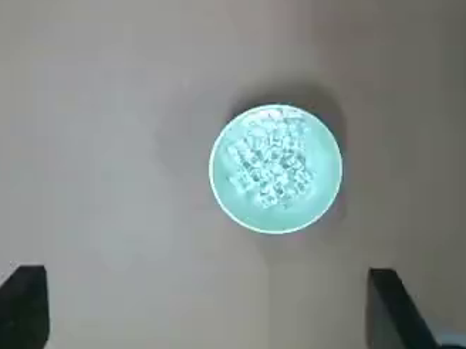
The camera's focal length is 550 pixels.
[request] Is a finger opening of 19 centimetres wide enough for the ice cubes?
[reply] Yes.
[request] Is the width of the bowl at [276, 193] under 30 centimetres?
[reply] Yes.
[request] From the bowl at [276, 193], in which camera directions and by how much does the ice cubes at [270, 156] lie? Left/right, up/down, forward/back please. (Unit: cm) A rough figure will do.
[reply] 1 centimetre left, 4 centimetres up, 0 centimetres back.
